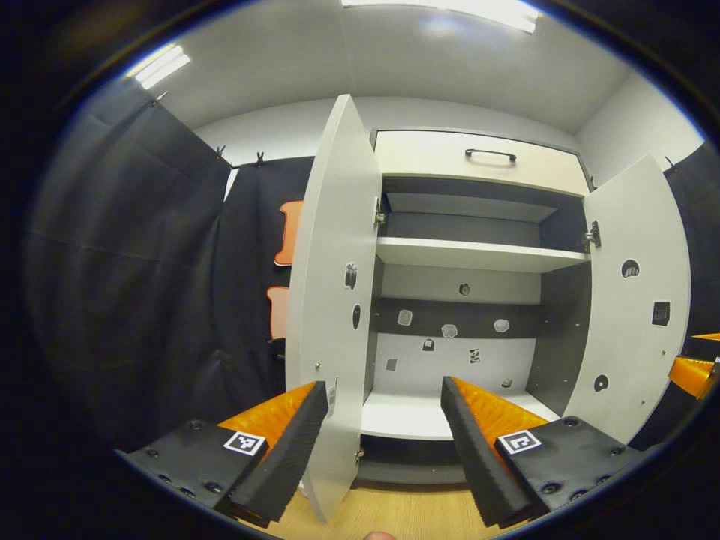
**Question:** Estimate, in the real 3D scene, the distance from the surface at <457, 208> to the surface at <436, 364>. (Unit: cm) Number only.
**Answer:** 54.7

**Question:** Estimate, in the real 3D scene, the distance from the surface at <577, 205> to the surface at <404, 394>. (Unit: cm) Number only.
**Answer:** 80.0

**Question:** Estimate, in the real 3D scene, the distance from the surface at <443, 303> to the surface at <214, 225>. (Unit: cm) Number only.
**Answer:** 99.2

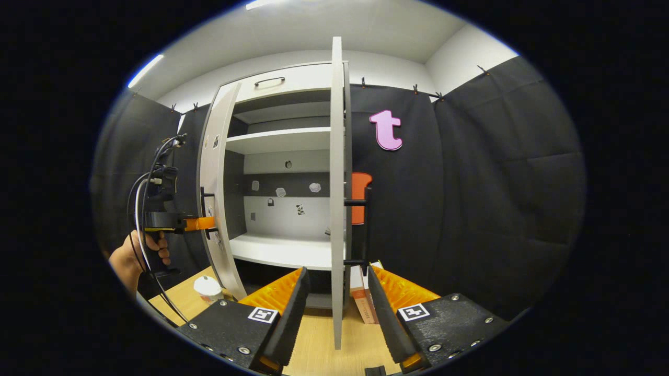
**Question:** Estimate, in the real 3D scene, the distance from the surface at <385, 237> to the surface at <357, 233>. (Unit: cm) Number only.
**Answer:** 12.5

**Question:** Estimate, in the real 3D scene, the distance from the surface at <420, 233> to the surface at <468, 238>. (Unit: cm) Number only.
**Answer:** 22.7

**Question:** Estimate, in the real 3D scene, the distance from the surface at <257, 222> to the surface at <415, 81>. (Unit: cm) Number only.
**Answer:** 214.1

